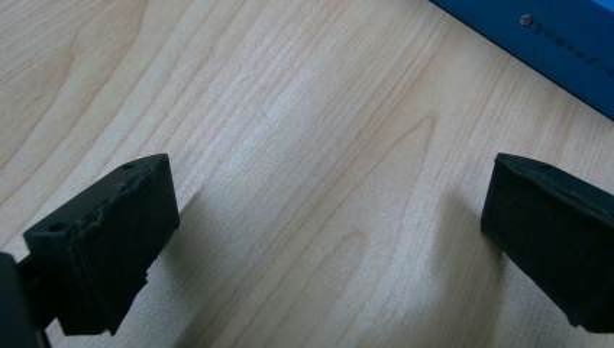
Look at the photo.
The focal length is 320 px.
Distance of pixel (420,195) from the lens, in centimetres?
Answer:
10.0 centimetres.
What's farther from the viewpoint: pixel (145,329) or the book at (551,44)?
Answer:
The book at (551,44).
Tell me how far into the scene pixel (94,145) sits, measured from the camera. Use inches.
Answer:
4.2 inches.
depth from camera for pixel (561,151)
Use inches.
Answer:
4.2 inches.
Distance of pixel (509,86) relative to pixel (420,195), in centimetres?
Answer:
5.8 centimetres.
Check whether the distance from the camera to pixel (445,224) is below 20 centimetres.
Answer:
Yes.
